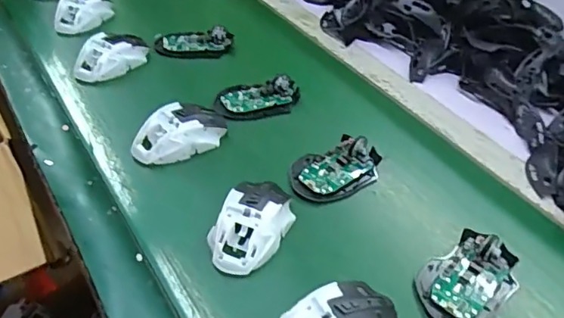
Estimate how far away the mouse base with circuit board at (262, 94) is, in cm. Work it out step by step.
Endpoints: (214, 109), (299, 88)
Real span ≈ 11.7 cm
Apparent span = √((299 − 214)² + (109 − 88)²) = 88 px
Focal length ≈ 530 px
Distance = focal length × real span ÷ apparent span = 530 × 11.7 ÷ 88 = 70.5 cm
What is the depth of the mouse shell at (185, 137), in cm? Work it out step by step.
Endpoints: (130, 153), (226, 121)
Real span ≈ 12.0 cm
Apparent span = √((226 − 130)² + (153 − 121)²) = 101 px
Distance = focal length × real span ÷ apparent span = 530 × 12.0 ÷ 101 = 63.0 cm
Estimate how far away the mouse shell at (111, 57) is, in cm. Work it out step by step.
Endpoints: (75, 60), (147, 60)
Real span ≈ 10.3 cm
Apparent span = 147 − 75 = 72 px
Distance = focal length × real span ÷ apparent span = 530 × 10.3 ÷ 72 = 75.8 cm
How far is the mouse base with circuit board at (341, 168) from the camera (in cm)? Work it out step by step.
Endpoints: (294, 192), (375, 148)
Real span ≈ 10.6 cm
Apparent span = √((375 − 294)² + (192 − 148)²) = 92 px
Distance = focal length × real span ÷ apparent span = 530 × 10.6 ÷ 92 = 61.1 cm
